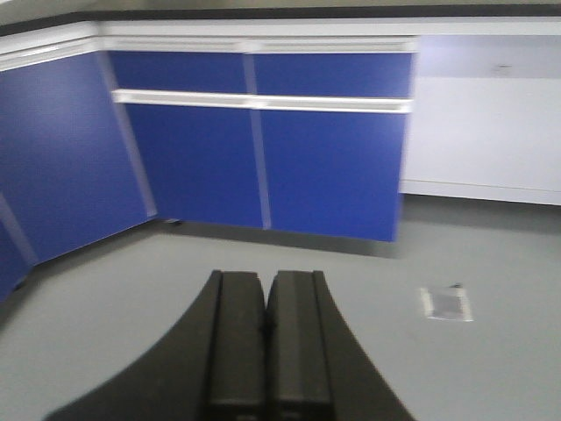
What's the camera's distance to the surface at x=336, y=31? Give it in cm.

94.1 centimetres.

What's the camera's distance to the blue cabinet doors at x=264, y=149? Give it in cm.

116.7 centimetres.

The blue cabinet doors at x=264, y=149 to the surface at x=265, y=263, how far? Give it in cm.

41.2 centimetres.

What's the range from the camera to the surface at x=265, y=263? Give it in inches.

54.8 inches.

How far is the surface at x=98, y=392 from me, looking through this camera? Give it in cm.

6.7 centimetres.

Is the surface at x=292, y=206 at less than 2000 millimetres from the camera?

Yes.

